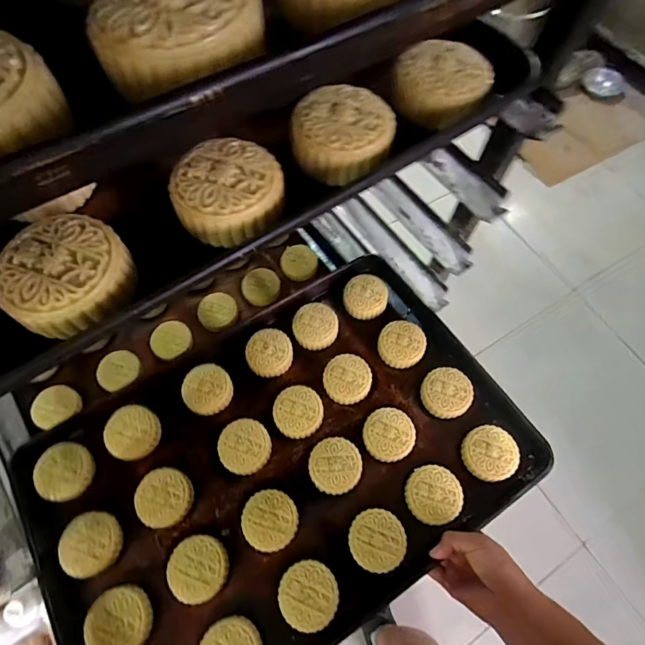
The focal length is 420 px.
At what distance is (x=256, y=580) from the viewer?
1.649 feet

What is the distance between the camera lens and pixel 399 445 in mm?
545

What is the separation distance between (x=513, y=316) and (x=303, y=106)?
1.61 metres

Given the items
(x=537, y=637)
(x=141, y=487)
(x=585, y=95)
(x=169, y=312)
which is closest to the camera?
(x=537, y=637)

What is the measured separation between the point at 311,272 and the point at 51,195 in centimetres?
63.1

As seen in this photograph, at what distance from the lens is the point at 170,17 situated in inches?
6.11

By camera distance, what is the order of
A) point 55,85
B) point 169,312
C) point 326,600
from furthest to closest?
point 169,312
point 326,600
point 55,85

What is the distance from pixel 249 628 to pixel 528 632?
286 mm

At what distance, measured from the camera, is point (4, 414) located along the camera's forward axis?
1.936ft

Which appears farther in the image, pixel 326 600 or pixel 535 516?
pixel 535 516

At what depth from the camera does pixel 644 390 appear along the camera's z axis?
4.993 ft

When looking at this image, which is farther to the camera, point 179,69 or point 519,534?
point 519,534

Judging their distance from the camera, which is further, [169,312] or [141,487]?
[169,312]

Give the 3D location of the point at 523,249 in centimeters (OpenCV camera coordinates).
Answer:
(74.7, -27.0, 156.3)

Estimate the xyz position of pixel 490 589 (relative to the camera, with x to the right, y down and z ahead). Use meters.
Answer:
(0.175, 0.279, 0.438)

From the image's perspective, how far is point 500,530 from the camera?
1307 millimetres

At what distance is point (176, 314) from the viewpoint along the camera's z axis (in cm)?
74.5

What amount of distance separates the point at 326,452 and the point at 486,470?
0.20 meters

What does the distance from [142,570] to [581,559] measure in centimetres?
126.1

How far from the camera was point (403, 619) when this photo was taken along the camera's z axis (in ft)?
3.56

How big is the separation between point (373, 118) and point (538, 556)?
1425mm

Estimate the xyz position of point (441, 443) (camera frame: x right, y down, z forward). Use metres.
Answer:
(0.160, 0.163, 0.567)

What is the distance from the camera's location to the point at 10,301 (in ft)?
0.70
